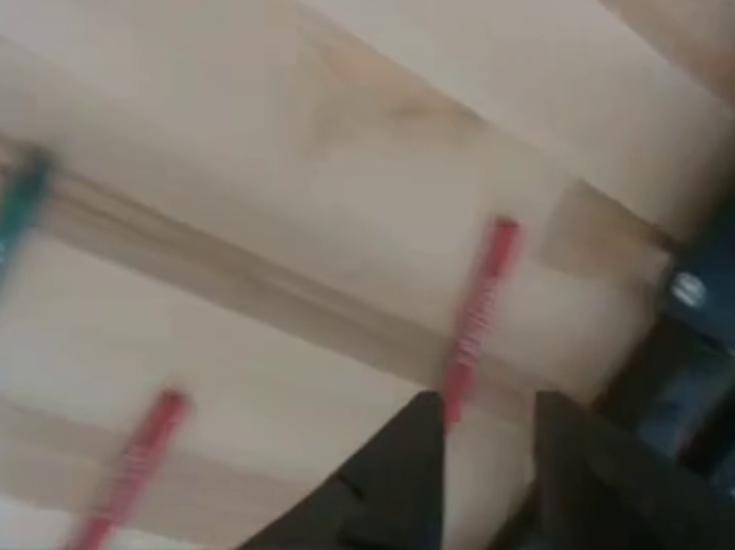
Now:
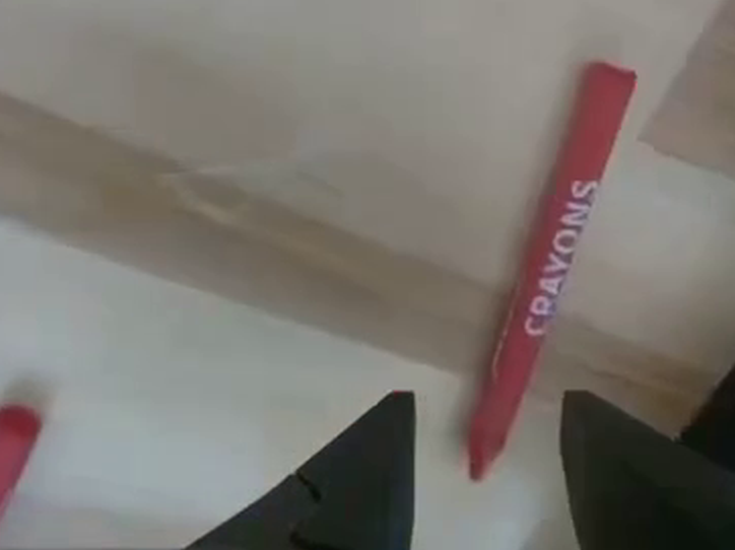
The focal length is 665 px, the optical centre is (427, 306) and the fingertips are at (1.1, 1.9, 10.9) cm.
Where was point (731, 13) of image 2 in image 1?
[576, 192]
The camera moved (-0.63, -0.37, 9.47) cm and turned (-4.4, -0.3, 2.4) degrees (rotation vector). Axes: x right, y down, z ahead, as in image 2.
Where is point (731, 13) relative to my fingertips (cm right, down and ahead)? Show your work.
In image 1: (576, 192)
Lens distortion: small
Without the rotation = (576, 192) rotated by (4.4, 0.3, -2.4) degrees = (576, 132)
Disparity in x = 576 - 731 = -155 px
Pixels from centre = 576 - 427 = 149 px
Depth = (focal length * move right - pixels from centre * move ahead) / disparity = (665 * (-0.63) - 149 * 9.47) / (-155) = (-418.95 - 1411.03) / (-155) = -1829.98 / (-155) = 11.8 cm
Right of the camera = (x - centre x) * depth / focal length = (731 - 427) * 11.8 / 665 = 5.4 cm
Down from the camera = (y - centre y) * depth / focal length = (13 - 306) * 11.8 / 665 = -5.2 cm
Offset = (right, down, depth) - fingertips = (5.4, -5.2, 11.8) - (1.1, 1.9, 10.9) = (4.3, -7.1, 0.9) cm
Would closing now pinch that exact spot? no
